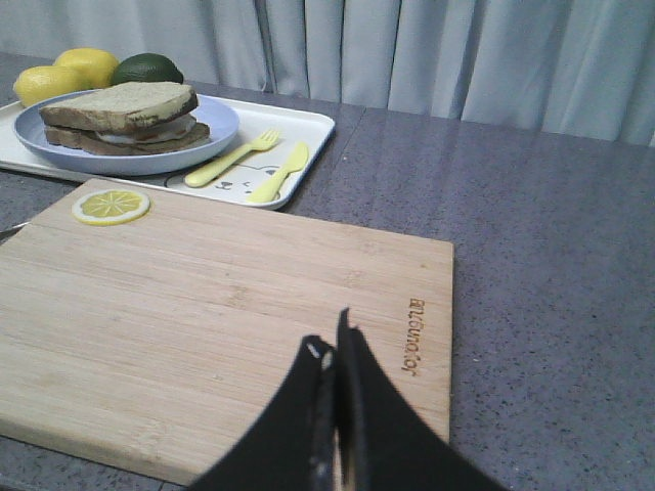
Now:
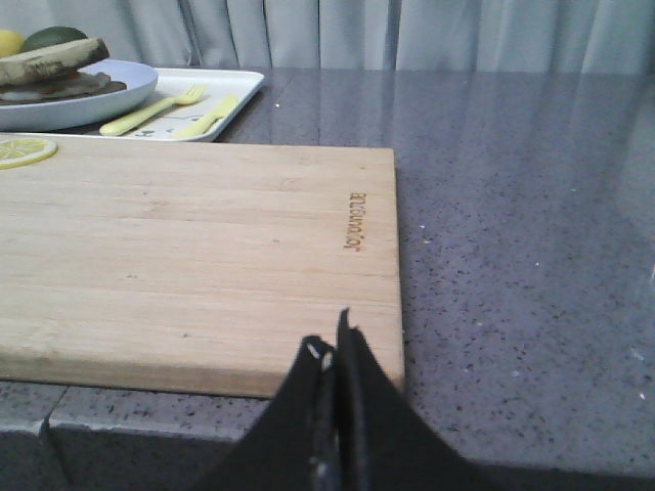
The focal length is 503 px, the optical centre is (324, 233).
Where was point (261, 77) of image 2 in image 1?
[332, 123]
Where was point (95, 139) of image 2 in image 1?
[183, 196]
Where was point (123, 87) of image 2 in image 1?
[206, 131]
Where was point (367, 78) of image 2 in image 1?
[432, 129]
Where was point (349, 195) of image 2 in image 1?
[409, 301]
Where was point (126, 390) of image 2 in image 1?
out of view
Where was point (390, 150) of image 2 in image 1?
[450, 245]
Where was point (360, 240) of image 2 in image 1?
[417, 363]
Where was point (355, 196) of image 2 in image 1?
[414, 304]
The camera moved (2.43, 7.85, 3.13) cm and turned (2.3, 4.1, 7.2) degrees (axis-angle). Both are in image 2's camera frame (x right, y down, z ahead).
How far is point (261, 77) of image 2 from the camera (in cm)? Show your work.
In image 1: (332, 123)
Lens distortion: small
Without the rotation = (332, 123) rotated by (-2.3, -4.1, -7.2) degrees = (284, 146)
Disparity in y = 146 - 77 = 69 px
Pixels from centre = 146 - 233 = -87 px
Depth = (focal length · move down - pixels from centre · move ahead) / disparity = (503 · 7.85 - (-87) · 3.13) / 69 = (3948.55 - (-272.31)) / 69 = 4220.86 / 69 = 61.2 cm
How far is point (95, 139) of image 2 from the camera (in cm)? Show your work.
In image 1: (183, 196)
Lens distortion: small
Without the rotation = (183, 196) rotated by (-2.3, -4.1, -7.2) degrees = (141, 236)
Disparity in y = 236 - 139 = 97 px
Pixels from centre = 236 - 233 = 3 px
Depth = (focal length · move down - pixels from centre · move ahead) / disparity = (503 · 7.85 - 3 · 3.13) / 97 = (3948.55 - 9.39) / 97 = 3939.16 / 97 = 40.6 cm
